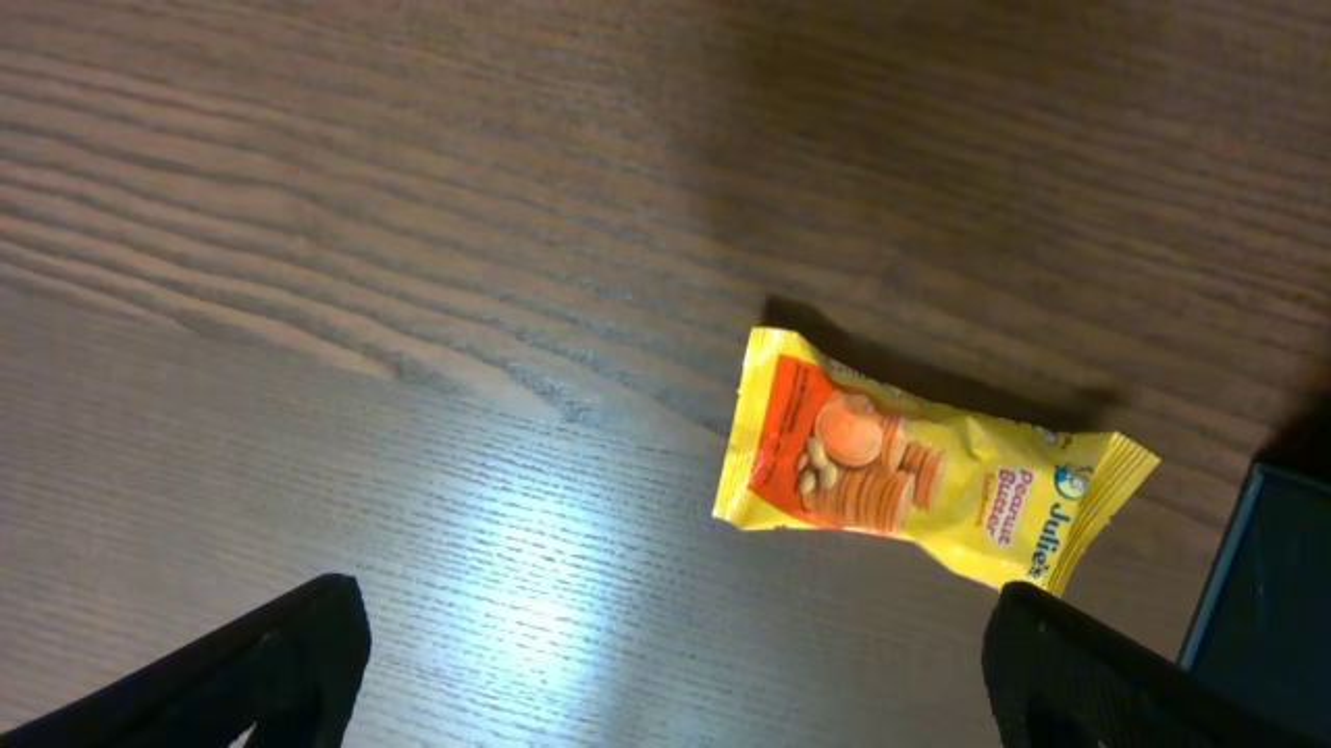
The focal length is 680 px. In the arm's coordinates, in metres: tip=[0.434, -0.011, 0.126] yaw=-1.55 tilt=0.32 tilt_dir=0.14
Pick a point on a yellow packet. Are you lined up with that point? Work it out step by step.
Yellow packet: pixel (857, 458)
Where the gripper would land: (681, 417)
Gap right in the picture ≈ 0.053 m
Gap up in the picture ≈ -0.005 m
Picture right, in the arm's axes = (cos(yaw), sin(yaw)) = (cos(-1.55), sin(-1.55)) = (0.021, -1.000)
Picture up, in the arm's axes = (-sin(yaw), cos(yaw)) = (1.000, 0.021)
Move = gap right * picture right + gap up * picture up = 0.053 * (0.021, -1.000) + (-0.005) * (1.000, 0.021) = (-0.004, -0.053) m
New position = tip + move = (0.434, -0.011) + (-0.004, -0.053) = (0.430, -0.064) m
Length of the move = sqrt((-0.004)^2 + (-0.053)^2) = 0.053 m
Lined up (within 0.02 m)? 0.053 >= 0.02, so no
